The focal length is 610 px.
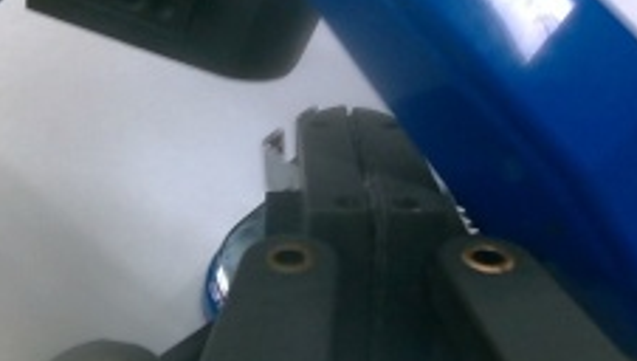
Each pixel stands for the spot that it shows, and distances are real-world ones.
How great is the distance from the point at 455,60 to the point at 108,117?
0.130 metres

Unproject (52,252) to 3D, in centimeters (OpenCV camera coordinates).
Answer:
(-6.5, 1.7, 14.8)

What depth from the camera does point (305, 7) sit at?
8.4 cm

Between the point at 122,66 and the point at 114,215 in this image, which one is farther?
the point at 122,66

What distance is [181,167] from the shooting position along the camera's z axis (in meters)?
0.165

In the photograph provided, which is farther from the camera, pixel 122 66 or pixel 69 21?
pixel 122 66

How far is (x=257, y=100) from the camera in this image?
181mm

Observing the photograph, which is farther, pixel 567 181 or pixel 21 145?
pixel 21 145

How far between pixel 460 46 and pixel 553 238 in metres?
0.024

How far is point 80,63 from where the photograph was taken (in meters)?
0.193

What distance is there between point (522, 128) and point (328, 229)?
0.088 ft

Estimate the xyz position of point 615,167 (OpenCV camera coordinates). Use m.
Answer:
(0.036, -0.002, 0.075)

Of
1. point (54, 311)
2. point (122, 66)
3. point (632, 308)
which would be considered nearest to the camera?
point (632, 308)

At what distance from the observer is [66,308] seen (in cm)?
13.9

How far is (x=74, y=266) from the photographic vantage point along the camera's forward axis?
14.6cm

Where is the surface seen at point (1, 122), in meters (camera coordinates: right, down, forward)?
(-0.094, -0.017, 0.176)

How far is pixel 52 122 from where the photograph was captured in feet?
0.578

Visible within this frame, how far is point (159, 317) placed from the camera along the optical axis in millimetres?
138

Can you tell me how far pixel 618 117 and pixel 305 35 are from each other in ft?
0.142

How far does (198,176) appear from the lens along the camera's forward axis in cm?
16.3

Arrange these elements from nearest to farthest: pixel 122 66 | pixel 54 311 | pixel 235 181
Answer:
pixel 54 311 → pixel 235 181 → pixel 122 66

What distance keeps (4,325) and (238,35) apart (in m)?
0.095

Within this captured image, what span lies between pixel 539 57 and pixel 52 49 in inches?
6.73
